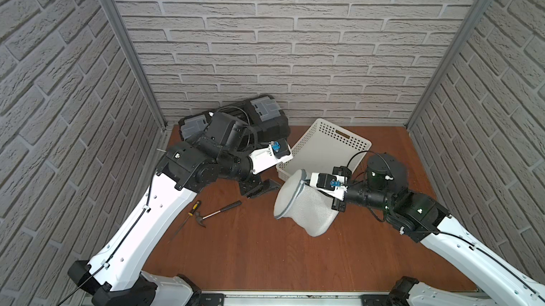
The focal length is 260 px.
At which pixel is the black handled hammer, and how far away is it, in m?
(199, 217), 0.925 m
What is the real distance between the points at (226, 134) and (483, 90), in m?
0.856
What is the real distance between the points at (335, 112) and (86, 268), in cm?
107.4
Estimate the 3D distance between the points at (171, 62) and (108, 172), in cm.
47.2
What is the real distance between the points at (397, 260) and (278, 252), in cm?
39.0
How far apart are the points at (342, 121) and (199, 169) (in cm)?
97.1
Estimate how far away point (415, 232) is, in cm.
48.5
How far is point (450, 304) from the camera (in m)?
0.555
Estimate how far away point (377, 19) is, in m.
0.892
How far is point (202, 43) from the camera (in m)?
0.958
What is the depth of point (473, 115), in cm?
87.5
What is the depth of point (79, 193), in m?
0.733
